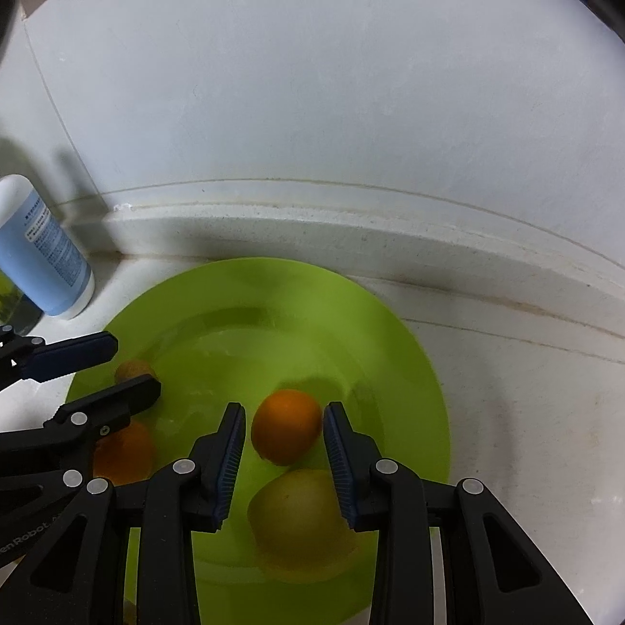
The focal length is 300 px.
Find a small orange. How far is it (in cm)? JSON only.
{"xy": [287, 425], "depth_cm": 10.7}
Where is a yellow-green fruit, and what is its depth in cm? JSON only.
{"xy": [299, 519], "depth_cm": 8.6}
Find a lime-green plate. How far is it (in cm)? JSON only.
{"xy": [400, 385], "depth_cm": 13.9}
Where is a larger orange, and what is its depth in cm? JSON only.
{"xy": [126, 456], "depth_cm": 11.9}
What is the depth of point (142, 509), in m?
0.062
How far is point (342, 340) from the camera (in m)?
0.160
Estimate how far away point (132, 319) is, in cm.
17.8
